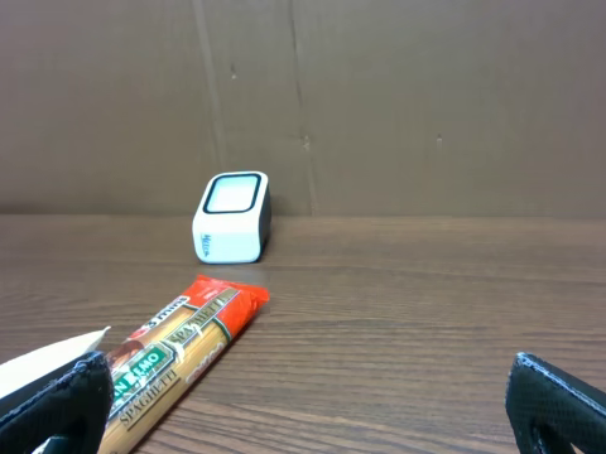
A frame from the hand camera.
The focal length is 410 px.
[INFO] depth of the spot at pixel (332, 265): 0.52 meters
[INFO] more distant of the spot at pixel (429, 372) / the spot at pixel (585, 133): The spot at pixel (585, 133)
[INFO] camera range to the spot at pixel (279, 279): 0.50 meters
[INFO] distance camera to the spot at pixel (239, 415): 0.32 meters
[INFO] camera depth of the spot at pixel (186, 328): 0.37 meters
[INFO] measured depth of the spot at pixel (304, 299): 0.46 meters
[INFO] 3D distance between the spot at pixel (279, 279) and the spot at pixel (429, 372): 0.22 meters
